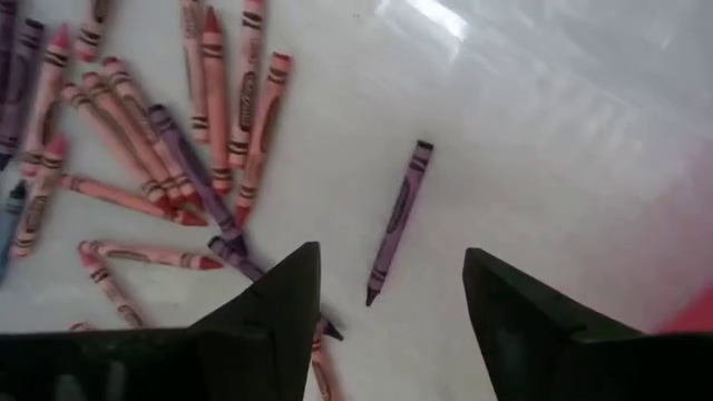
- Reading the picture upward from its lower edge, which comes last, the pink crayon at (x=38, y=137) or the blue crayon at (x=11, y=215)?
- the pink crayon
- In top-left-origin pixel coordinates, is the y of the purple-pink crayon at (x=26, y=60) minus the y of the pink crayon at (x=38, y=137) positive or negative?
- negative
- Would a person facing the camera need to reach to their left to get the purple-pink crayon at (x=26, y=60)?
- no
- In a list sorted by increasing x-coordinate, would an object exactly at the image centre come after or before the blue crayon at (x=11, y=215)?
- after
